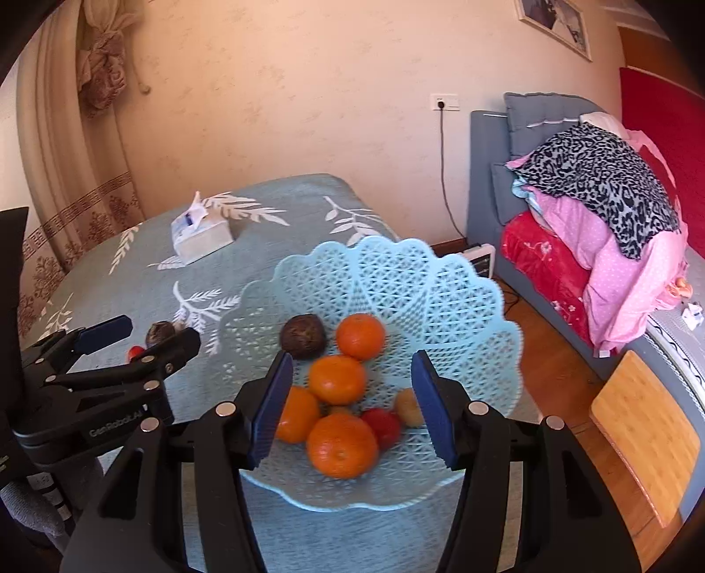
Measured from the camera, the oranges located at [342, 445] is 5 in away.
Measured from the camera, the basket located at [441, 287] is 9 in away.
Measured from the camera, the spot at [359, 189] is 49 in away.
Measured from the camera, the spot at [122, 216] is 33 in away.
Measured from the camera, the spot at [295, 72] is 34 in away.
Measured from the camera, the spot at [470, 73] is 39 in away.
